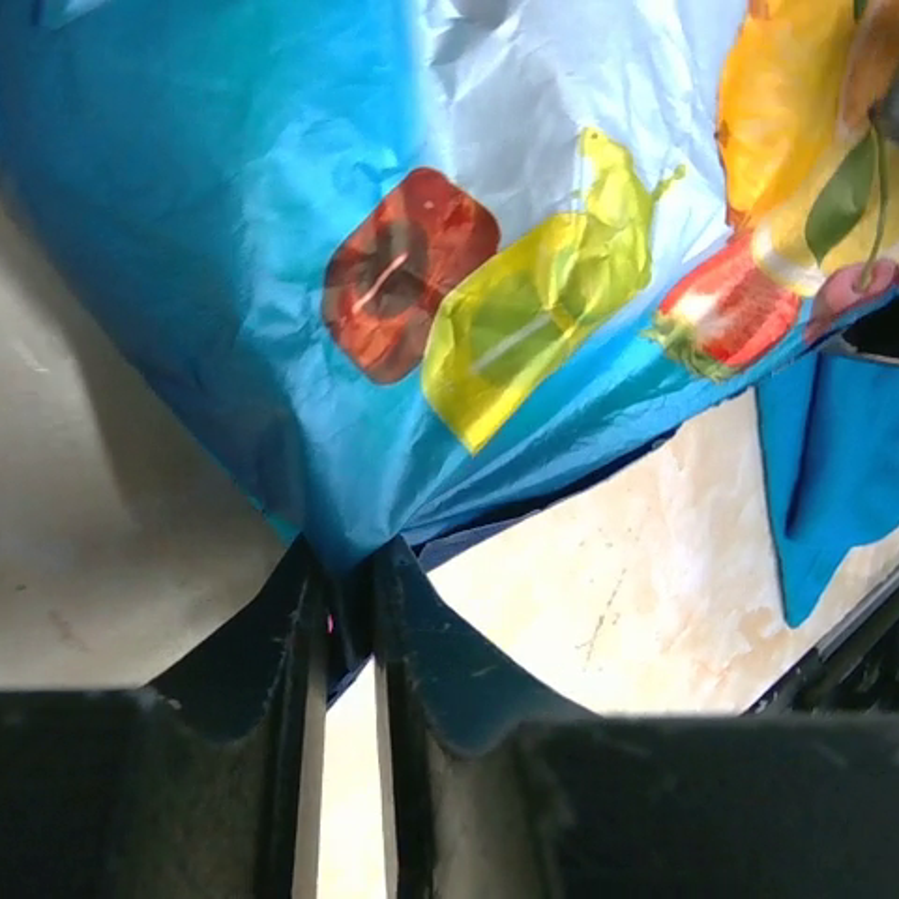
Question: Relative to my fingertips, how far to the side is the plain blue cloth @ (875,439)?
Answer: 0.193 meters to the right

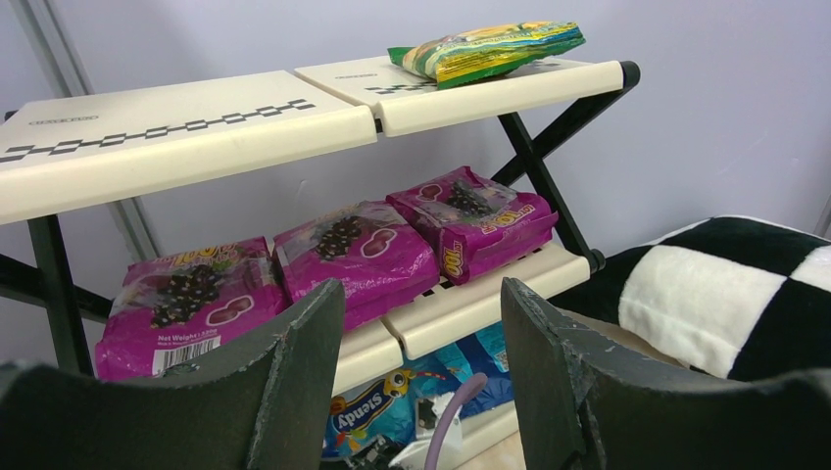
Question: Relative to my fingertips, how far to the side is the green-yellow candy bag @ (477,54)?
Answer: 0.040 meters to the right

